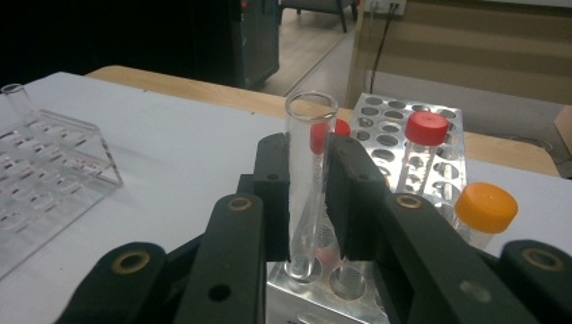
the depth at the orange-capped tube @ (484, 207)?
119mm
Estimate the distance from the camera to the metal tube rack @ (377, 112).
290mm
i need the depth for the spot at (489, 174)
331mm
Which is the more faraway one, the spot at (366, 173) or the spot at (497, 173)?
The spot at (497, 173)
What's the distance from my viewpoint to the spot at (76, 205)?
282mm
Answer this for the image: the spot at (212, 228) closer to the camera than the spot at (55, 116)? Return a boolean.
True
